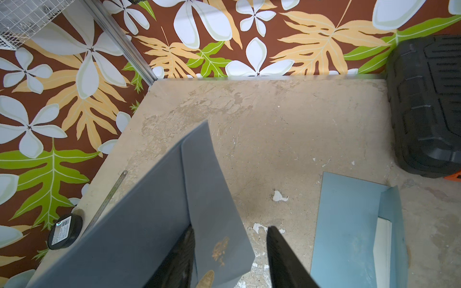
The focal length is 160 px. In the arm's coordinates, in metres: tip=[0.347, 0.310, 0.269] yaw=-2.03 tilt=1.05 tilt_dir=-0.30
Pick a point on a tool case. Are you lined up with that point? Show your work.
Tool case: pixel (418, 92)
Going straight down, the gripper lands at: (267, 249)
Offset right in the image ≈ 0.299 m
Offset up in the image ≈ 0.219 m
Image right, in the arm's axes = (cos(yaw), sin(yaw)) = (cos(-2.03), sin(-2.03)) = (-0.443, -0.896)
Image up, in the arm's axes = (-sin(yaw), cos(yaw)) = (0.896, -0.443)
Move = offset right × image right + offset up × image up = 0.299 × (-0.443, -0.896) + 0.219 × (0.896, -0.443) = (0.064, -0.365) m
New position = tip + move = (0.347, 0.310) + (0.064, -0.365) = (0.411, -0.055) m
Length of the move = √(0.064² + (-0.365)²) = 0.371 m
Lined up (within 0.02 m)? 0.371 ≥ 0.02, so no
